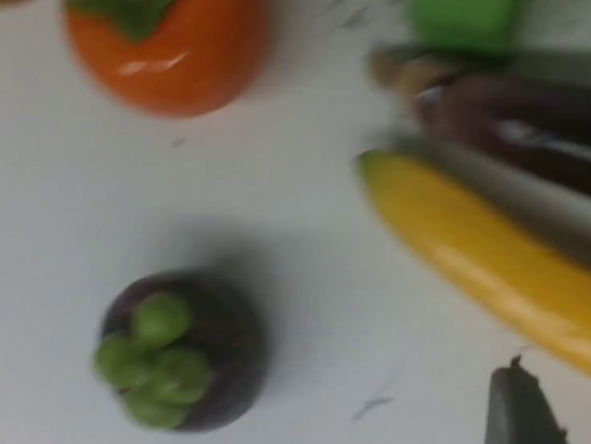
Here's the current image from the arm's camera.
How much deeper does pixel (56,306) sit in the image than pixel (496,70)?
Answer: 75 millimetres
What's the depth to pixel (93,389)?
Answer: 338 millimetres
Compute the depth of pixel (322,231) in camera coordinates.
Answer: 307 millimetres
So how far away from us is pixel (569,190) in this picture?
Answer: 254 millimetres
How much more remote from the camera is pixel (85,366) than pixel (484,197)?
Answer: 57 millimetres
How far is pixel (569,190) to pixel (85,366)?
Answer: 226 millimetres
